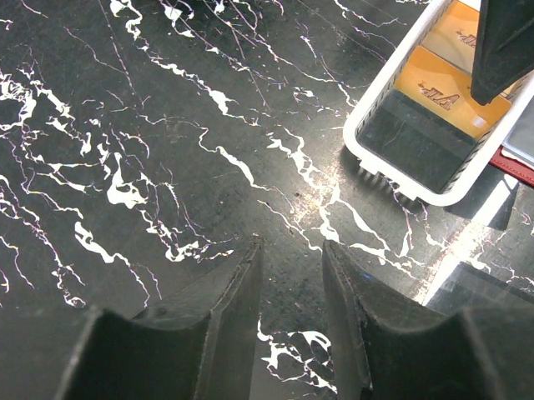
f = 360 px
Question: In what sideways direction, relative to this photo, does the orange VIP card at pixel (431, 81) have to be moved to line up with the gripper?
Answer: Left.

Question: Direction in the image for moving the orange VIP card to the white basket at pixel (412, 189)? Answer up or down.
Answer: Down.

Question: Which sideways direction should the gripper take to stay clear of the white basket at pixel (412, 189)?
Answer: Left.

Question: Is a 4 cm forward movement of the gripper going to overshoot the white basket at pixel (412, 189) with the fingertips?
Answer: Nope.

